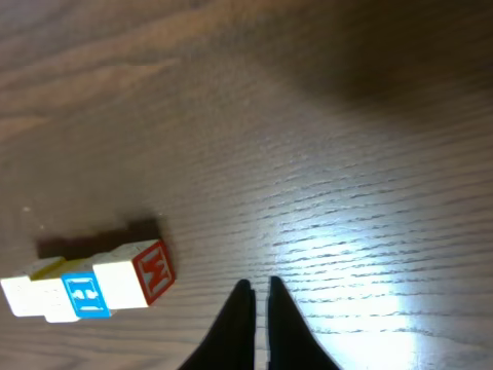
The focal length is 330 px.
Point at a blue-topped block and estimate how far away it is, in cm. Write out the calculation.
Pixel: (82, 287)
Opposite edges: (76, 272), (95, 318)
Apparent size = √((95 − 76)² + (318 − 272)²) = 50 px
Physical size ≈ 3.1 cm
Distance from the camera = focal length × physical size / apparent size = 330 × 3.1 / 50 = 20.5 cm
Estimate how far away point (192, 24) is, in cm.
16.9
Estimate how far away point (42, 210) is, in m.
0.240
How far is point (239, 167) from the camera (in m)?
0.180
